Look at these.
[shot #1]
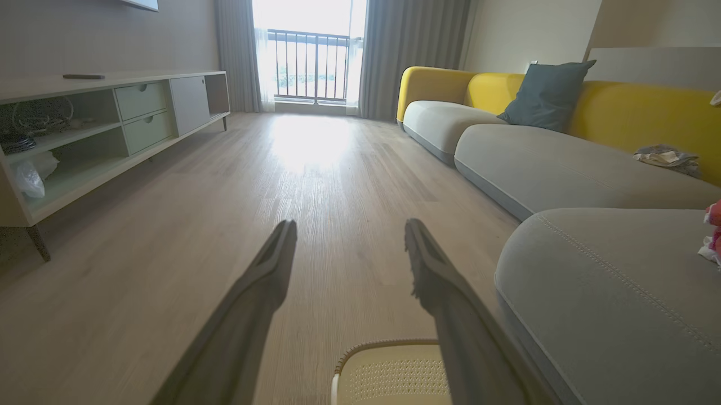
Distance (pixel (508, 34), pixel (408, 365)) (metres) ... 3.04
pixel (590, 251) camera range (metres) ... 0.49
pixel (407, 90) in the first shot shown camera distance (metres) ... 2.78
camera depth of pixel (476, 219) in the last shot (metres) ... 1.29
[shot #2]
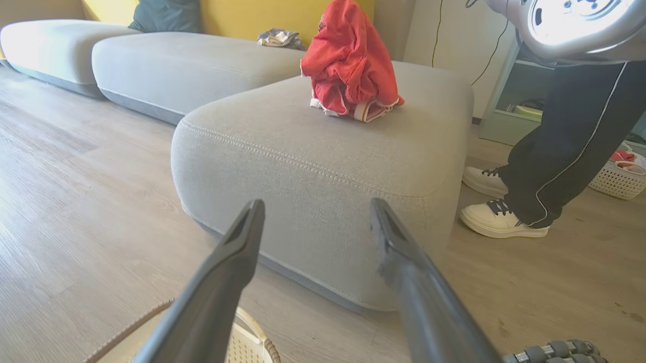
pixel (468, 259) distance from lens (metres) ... 0.74
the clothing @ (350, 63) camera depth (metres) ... 0.46
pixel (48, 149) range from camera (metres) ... 1.01
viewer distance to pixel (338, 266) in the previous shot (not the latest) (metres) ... 0.90
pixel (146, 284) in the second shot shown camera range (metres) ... 0.59
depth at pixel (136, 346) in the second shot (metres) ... 0.37
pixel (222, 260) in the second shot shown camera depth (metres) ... 0.08
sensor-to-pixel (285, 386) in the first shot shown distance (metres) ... 0.56
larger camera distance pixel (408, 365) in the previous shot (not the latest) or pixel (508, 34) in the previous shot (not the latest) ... pixel (508, 34) in the previous shot (not the latest)
